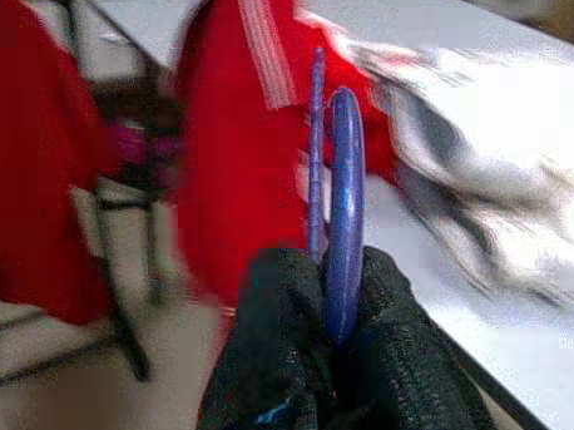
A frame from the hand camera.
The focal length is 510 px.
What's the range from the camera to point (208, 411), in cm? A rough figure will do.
6
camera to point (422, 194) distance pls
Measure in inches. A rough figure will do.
16
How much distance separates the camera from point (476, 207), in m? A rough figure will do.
0.39
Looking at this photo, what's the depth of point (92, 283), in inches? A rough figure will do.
37
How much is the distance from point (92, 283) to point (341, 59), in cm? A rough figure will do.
65
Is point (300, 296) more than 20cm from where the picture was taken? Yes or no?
no
